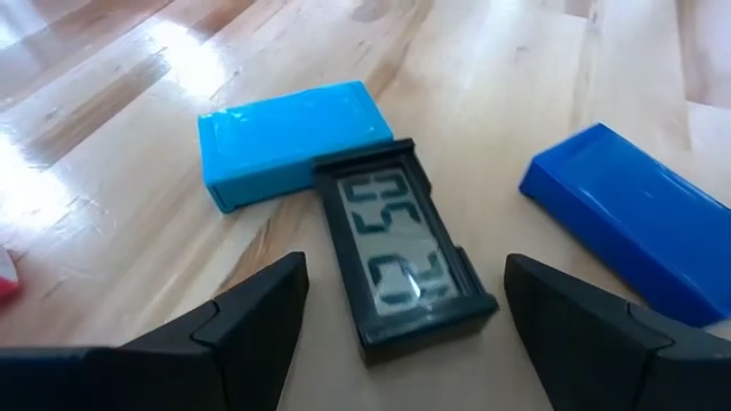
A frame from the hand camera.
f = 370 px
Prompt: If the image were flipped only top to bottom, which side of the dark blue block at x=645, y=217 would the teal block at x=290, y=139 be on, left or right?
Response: left

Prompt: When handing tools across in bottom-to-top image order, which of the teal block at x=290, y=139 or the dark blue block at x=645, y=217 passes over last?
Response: the teal block

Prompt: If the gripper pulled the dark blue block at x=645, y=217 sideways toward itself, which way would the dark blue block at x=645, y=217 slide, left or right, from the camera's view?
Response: left

